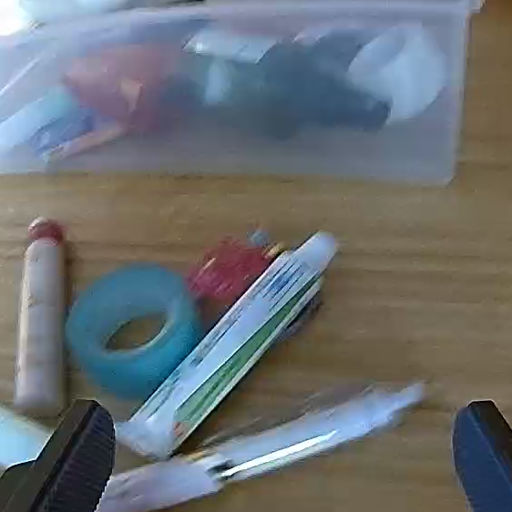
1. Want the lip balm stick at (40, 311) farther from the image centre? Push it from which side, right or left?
Right
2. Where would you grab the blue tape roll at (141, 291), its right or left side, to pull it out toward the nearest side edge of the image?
Left
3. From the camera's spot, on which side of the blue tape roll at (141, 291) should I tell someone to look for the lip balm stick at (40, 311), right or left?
Left
